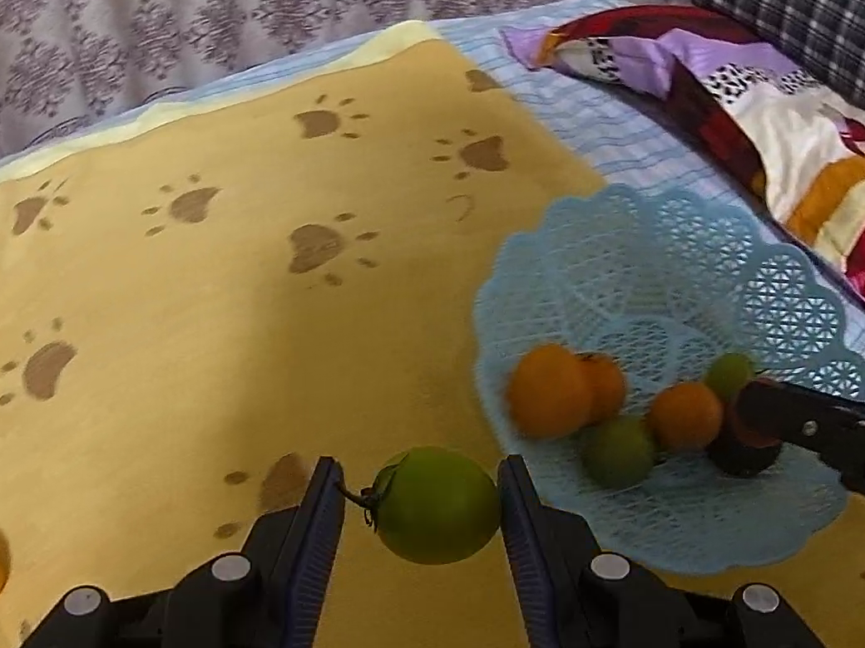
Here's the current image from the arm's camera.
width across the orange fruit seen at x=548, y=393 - 4 cm
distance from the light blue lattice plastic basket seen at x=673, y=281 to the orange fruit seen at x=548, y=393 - 14 cm
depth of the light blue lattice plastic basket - 28 cm
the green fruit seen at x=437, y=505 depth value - 11 cm
